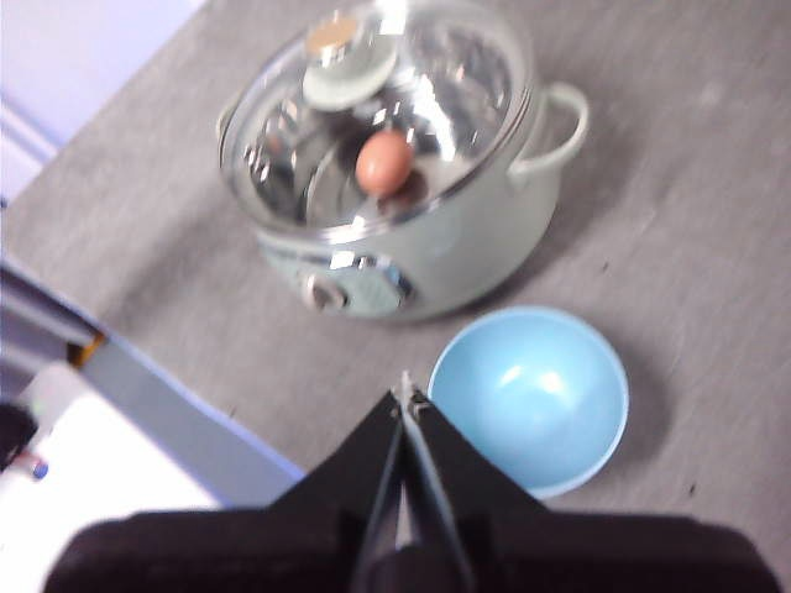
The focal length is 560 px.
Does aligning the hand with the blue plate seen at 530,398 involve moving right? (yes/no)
Yes.
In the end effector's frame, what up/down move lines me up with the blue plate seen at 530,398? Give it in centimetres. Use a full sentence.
The TCP, moving up or down in the gripper's frame to center on the blue plate seen at 530,398, needs to go 13.4 centimetres down.
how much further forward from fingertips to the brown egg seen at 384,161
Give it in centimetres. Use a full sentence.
Depth-wise, along the approach, the brown egg seen at 384,161 lies in front of the fingers by 33.1 centimetres.
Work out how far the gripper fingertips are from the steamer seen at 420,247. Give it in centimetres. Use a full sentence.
Measured from the fingertips, the steamer seen at 420,247 is 22.9 centimetres away.
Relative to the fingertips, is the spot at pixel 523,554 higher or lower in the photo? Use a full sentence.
The spot at pixel 523,554 is lower in the photo.
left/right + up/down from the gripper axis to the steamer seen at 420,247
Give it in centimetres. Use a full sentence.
The in-plane displacement from the gripper axis to the steamer seen at 420,247 amounts to 1.0 centimetres right and 2.8 centimetres down.
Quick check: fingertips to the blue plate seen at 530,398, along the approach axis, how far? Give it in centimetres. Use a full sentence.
The fingertips would draw level with the blue plate seen at 530,398 after a forward move of 21.7 centimetres.
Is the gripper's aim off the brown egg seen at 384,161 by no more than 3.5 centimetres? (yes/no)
Yes.
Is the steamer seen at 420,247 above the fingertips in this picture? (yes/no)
Yes.
